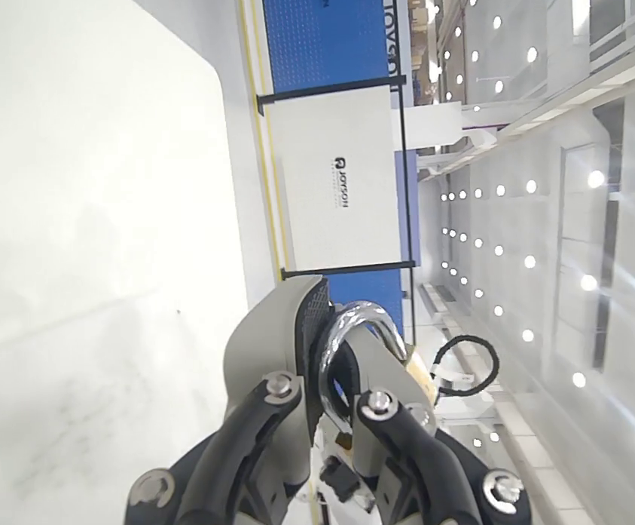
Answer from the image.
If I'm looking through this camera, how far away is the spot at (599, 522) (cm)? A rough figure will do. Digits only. 659
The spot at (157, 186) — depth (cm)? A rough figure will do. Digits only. 40
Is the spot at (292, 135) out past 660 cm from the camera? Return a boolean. false
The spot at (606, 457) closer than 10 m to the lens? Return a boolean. true
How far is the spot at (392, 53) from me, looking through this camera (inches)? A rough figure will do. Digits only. 109
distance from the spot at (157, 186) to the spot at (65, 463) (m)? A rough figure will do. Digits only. 0.27
